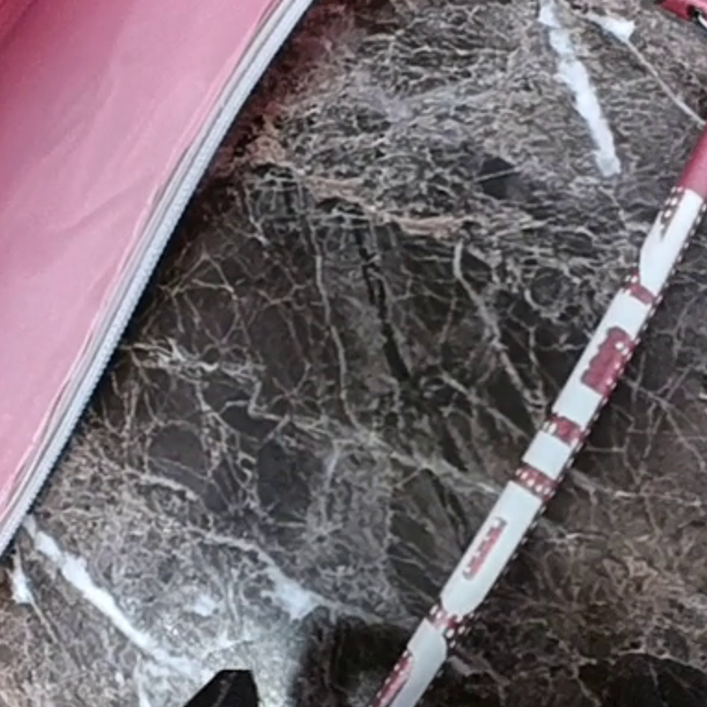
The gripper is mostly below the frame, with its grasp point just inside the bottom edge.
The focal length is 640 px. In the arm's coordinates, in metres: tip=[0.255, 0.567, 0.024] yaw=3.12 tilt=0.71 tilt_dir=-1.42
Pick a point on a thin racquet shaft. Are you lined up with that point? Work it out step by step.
Thin racquet shaft: pixel (522, 500)
Where the gripper would land, going straight down: (447, 692)
Gap right in the image: about 0.014 m
Gap up in the image: about 0.033 m
Image right, in the arm's axes = (cos(yaw), sin(yaw)) = (cos(3.12), sin(3.12)) = (-1.000, 0.022)
Image up, in the arm's axes = (-sin(yaw), cos(yaw)) = (-0.022, -1.000)
Move = gap right * image right + gap up * image up = 0.014 * (-1.000, 0.022) + 0.033 * (-0.022, -1.000) = (-0.015, -0.033) m
Target = tip + move = (0.255, 0.567) + (-0.015, -0.033) = (0.240, 0.534) m
Distance to move = sqrt((-0.015)^2 + (-0.033)^2) = 0.036 m
Lined up (within 0.02 m)? 0.036 >= 0.02, so no
